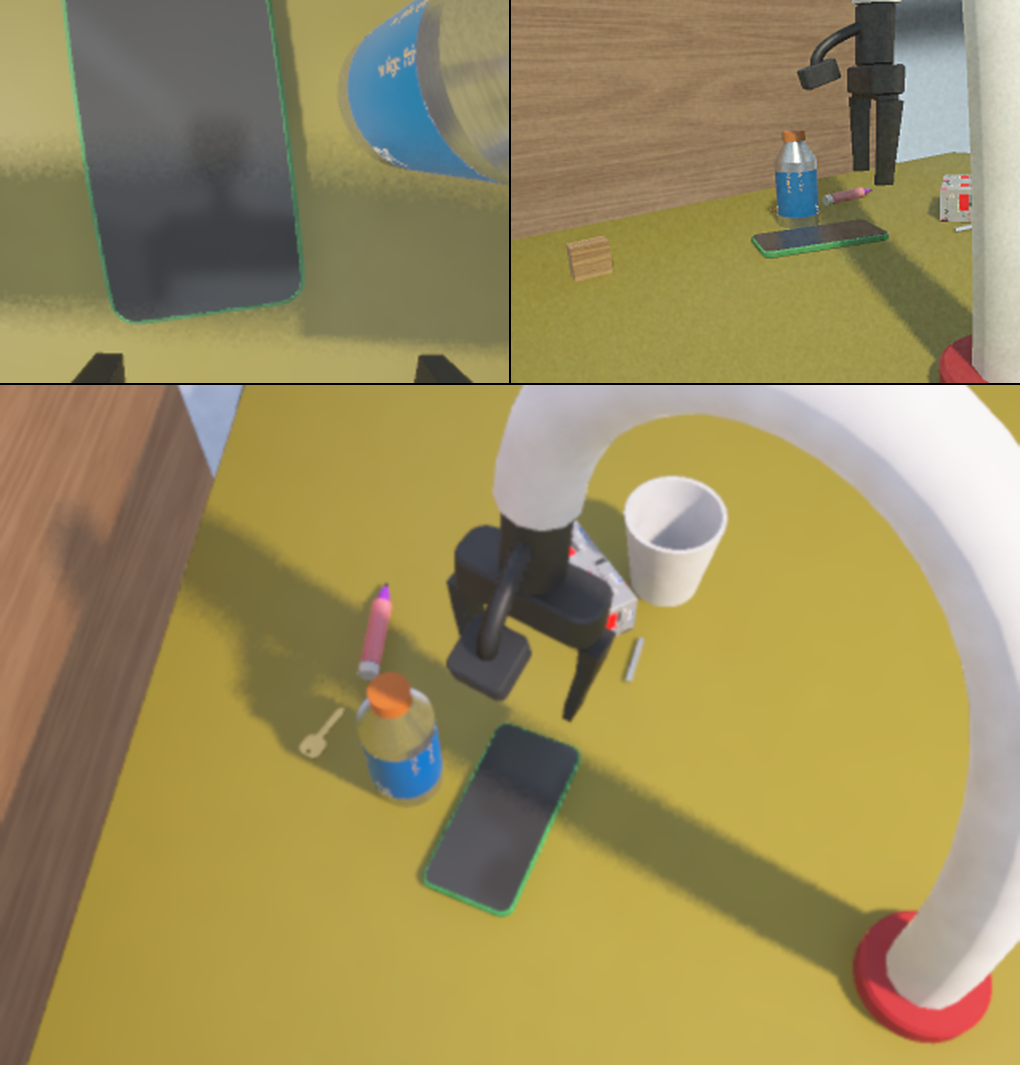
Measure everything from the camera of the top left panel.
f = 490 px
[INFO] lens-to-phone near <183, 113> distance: 17.0 cm
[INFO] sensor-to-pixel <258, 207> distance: 17.4 cm
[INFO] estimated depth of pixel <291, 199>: 17.5 cm
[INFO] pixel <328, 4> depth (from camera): 17.8 cm
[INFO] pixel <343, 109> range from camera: 17.7 cm
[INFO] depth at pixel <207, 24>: 16.8 cm
